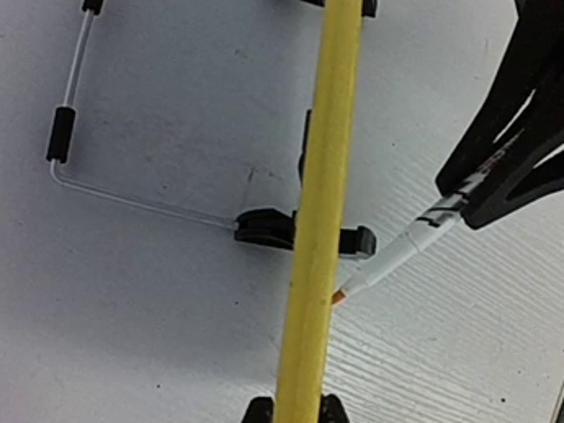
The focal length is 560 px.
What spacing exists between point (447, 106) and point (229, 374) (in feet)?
0.703

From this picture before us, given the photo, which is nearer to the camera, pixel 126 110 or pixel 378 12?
pixel 126 110

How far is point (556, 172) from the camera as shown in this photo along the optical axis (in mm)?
187

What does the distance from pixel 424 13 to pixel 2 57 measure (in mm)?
275

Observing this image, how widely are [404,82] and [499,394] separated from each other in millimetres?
207

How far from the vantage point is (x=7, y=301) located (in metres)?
0.246

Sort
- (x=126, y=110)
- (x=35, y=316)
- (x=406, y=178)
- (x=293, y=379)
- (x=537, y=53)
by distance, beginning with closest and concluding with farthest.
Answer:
(x=293, y=379)
(x=537, y=53)
(x=35, y=316)
(x=126, y=110)
(x=406, y=178)

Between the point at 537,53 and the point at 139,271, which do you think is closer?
the point at 537,53

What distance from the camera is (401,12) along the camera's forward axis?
354mm

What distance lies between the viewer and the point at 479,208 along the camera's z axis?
179 mm

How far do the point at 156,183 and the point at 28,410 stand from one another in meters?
0.132

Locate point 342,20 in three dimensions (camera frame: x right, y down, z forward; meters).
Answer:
(0.009, -0.028, 0.077)

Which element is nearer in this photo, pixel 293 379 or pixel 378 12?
pixel 293 379

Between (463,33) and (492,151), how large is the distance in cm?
22.4

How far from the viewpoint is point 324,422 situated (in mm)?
86

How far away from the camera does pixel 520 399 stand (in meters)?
0.320

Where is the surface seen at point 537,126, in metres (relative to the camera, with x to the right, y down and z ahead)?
(0.084, -0.026, 0.168)

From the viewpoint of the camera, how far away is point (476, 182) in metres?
0.180

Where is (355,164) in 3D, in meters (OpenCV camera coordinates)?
(0.042, -0.027, 0.318)

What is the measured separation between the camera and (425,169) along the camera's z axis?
33.3cm

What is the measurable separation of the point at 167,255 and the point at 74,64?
114mm

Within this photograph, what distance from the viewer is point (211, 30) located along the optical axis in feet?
1.011

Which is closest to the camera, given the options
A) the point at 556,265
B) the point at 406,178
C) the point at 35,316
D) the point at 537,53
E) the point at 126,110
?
the point at 537,53
